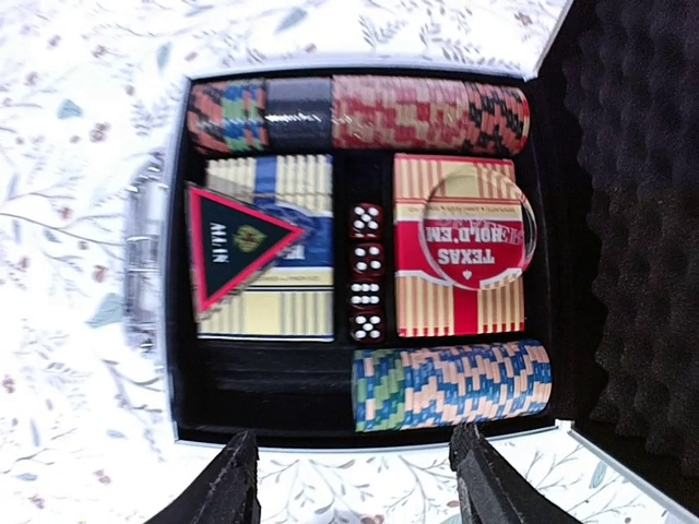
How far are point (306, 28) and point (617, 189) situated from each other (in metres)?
0.21

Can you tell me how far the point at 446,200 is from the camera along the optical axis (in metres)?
0.17

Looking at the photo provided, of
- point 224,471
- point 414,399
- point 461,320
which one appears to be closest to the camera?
point 224,471

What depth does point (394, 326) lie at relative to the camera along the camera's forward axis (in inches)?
7.03

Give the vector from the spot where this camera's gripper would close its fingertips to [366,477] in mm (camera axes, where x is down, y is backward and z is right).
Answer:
(71, -94, 7)

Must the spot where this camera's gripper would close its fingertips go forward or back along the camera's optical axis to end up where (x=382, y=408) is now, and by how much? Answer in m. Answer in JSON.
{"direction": "forward", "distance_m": 0.056}

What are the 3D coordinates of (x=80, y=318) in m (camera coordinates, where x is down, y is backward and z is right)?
(0.037, -0.193, -0.174)

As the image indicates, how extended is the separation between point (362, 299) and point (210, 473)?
4.66 inches

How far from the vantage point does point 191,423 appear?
161mm

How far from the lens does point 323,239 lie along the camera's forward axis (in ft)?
0.57

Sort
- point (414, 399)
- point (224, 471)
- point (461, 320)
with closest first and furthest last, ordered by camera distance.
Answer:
point (224, 471)
point (414, 399)
point (461, 320)

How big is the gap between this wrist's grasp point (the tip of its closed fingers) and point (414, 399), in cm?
6.3

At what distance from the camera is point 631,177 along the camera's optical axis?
11.3 cm

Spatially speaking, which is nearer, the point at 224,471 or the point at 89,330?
the point at 224,471

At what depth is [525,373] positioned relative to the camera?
15.3 centimetres

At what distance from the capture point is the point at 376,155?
0.620 ft

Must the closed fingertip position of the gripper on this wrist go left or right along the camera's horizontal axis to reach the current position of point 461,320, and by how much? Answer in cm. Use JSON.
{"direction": "right", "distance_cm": 5.1}

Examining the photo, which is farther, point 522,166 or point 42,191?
point 42,191

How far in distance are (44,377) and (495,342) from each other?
288 millimetres

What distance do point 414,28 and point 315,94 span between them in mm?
113

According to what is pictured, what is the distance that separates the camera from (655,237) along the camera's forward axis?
99 millimetres

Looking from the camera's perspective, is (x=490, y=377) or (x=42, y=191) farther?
(x=42, y=191)

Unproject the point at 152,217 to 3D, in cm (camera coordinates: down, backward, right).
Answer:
(-2.5, -20.2, -12.0)

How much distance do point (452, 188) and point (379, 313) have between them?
0.07m

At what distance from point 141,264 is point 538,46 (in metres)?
0.32

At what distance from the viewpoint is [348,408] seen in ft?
0.59

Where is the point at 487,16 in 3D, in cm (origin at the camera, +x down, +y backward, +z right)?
(-18.4, -22.8, 10.3)
